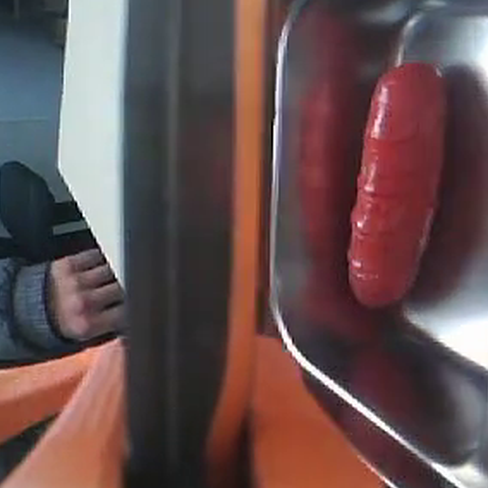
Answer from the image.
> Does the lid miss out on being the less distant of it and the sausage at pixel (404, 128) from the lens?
no
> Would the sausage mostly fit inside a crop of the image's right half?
yes
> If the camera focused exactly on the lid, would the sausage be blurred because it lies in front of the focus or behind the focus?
behind the focus
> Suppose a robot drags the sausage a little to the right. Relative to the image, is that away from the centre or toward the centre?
away from the centre
